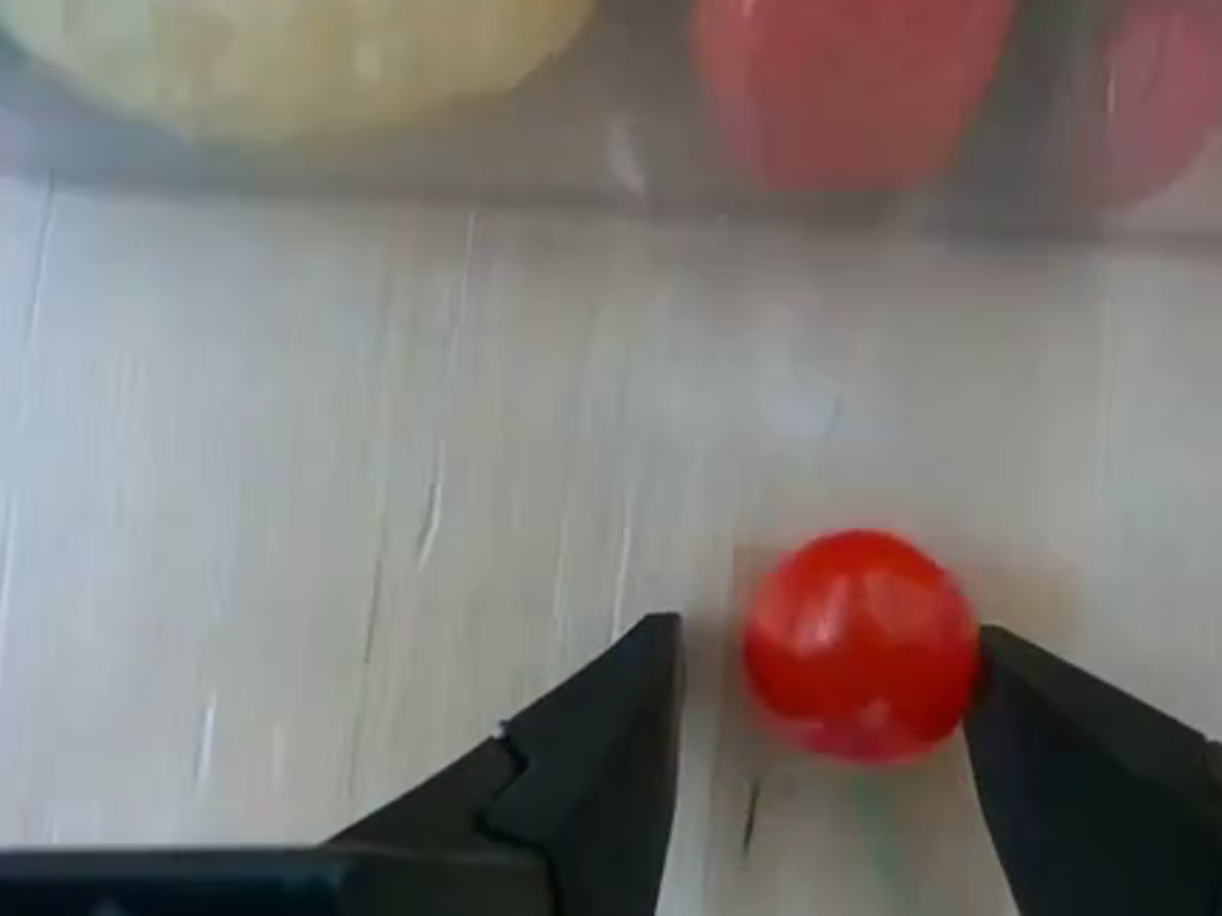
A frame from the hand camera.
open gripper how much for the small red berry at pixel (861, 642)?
1.0 in.
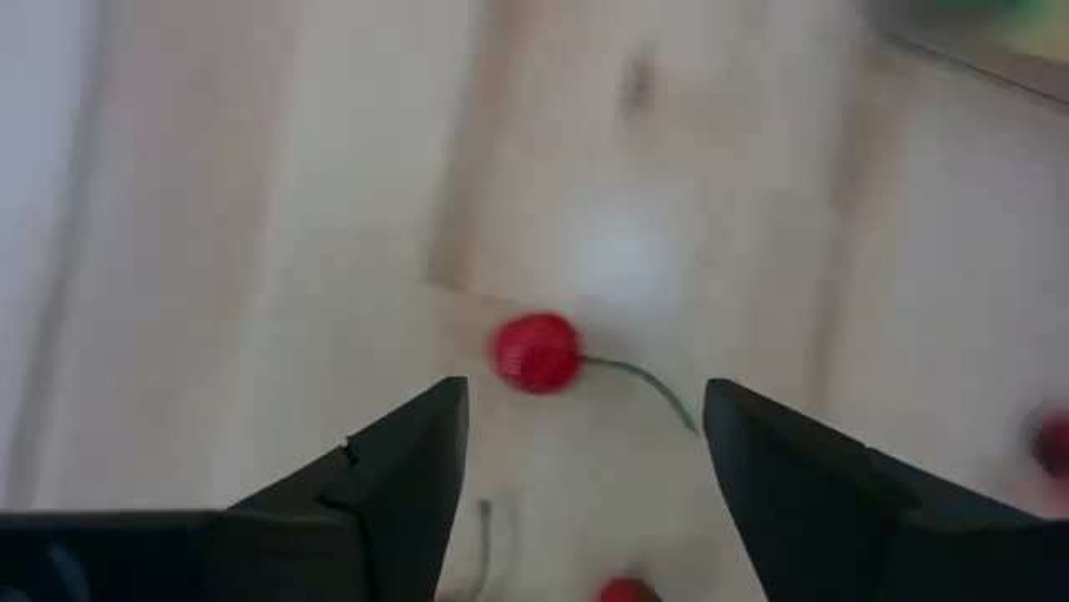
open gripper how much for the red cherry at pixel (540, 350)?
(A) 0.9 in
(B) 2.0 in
A
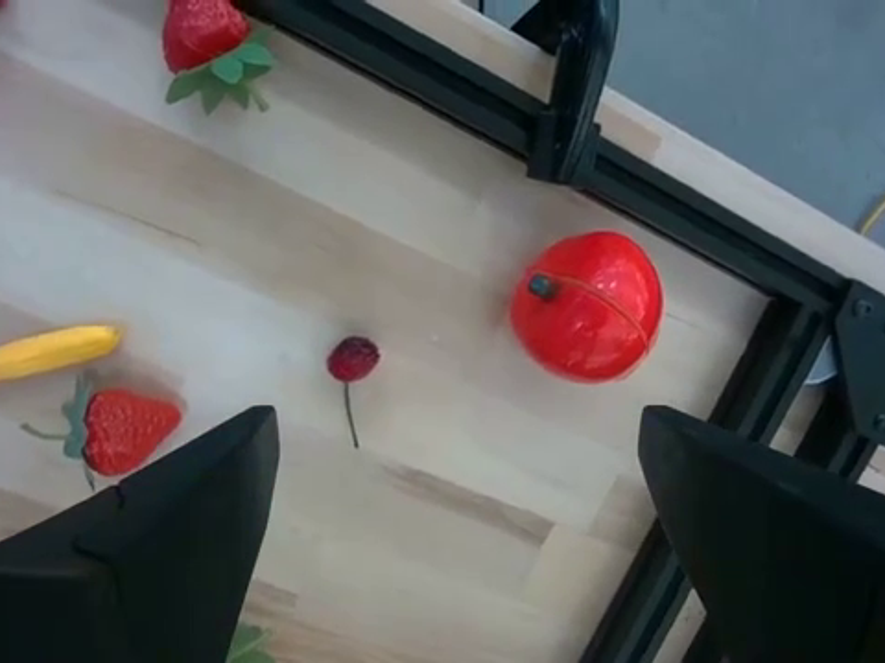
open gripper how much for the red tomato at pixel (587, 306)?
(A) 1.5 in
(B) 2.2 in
B
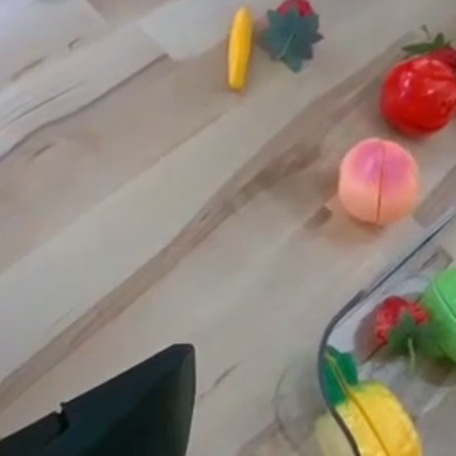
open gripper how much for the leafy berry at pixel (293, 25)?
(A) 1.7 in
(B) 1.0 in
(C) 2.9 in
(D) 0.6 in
A
